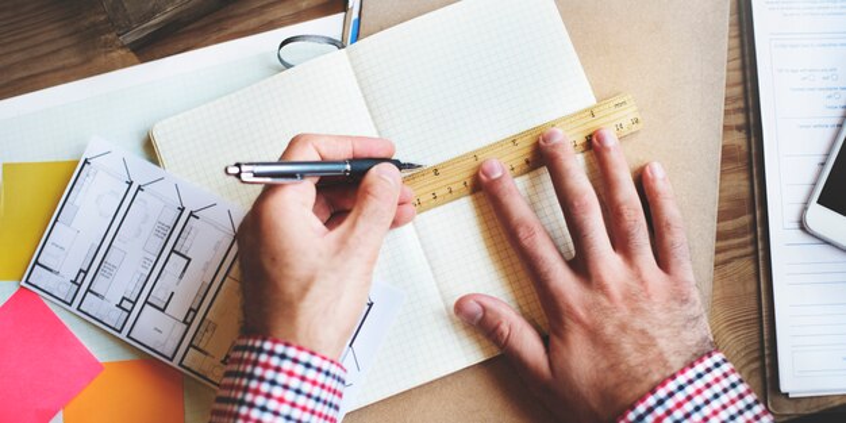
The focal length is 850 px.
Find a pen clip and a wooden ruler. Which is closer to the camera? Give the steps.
Pen clip: pixel (268, 180), depth ≈ 46.2 cm
Wooden ruler: pixel (519, 152), depth ≈ 54.7 cm
Depths: 46.2 < 54.7
Closer to the camera: pen clip
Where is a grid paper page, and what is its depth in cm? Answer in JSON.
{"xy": [262, 125], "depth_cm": 55.2}
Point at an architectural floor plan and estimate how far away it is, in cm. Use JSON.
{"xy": [165, 268], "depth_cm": 55.5}
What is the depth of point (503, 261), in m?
0.546
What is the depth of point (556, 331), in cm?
52.6
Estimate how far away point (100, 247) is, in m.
0.557
